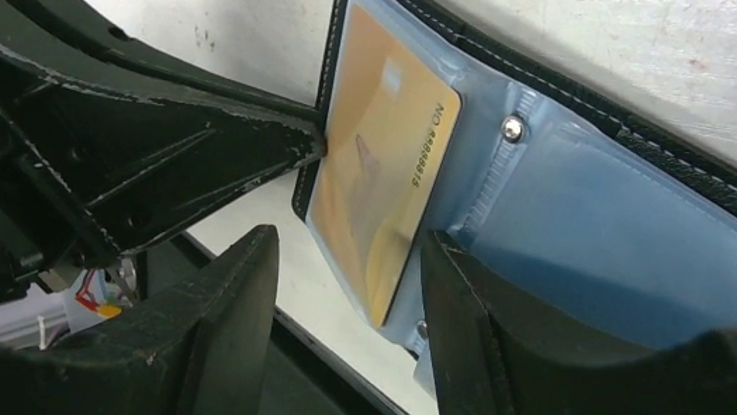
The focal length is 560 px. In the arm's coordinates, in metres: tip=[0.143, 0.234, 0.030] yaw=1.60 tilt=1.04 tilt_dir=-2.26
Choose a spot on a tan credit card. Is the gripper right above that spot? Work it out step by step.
Tan credit card: pixel (393, 117)
Where the gripper would land: (392, 225)
Offset right in the picture ≈ -0.002 m
Offset up in the picture ≈ 0.030 m
Picture right, in the arm's axes = (cos(yaw), sin(yaw)) = (cos(1.60), sin(1.60)) = (-0.029, 1.000)
Picture up, in the arm's axes = (-sin(yaw), cos(yaw)) = (-1.000, -0.029)
Move = offset right × picture right + offset up × picture up = -0.002 × (-0.029, 1.000) + 0.030 × (-1.000, -0.029) = (-0.030, -0.003) m
Target = tip + move = (0.143, 0.234) + (-0.030, -0.003) = (0.113, 0.231) m
Distance to move = √((-0.030)² + (-0.003)²) = 0.030 m
Lined up (within 0.02 m)? 0.030 ≥ 0.02, so no
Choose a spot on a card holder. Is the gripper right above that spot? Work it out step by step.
Card holder: pixel (636, 232)
Where the gripper would land: (392, 225)
Offset right in the picture ≈ 0.065 m
Offset up in the picture ≈ 0.016 m
Picture right, in the arm's axes = (cos(yaw), sin(yaw)) = (cos(1.60), sin(1.60)) = (-0.029, 1.000)
Picture up, in the arm's axes = (-sin(yaw), cos(yaw)) = (-1.000, -0.029)
Move = offset right × picture right + offset up × picture up = 0.065 × (-0.029, 1.000) + 0.016 × (-1.000, -0.029) = (-0.018, 0.065) m
Target = tip + move = (0.143, 0.234) + (-0.018, 0.065) = (0.125, 0.299) m
Distance to move = √((-0.018)² + 0.065²) = 0.067 m
Lined up (within 0.02 m)? 0.067 ≥ 0.02, so no
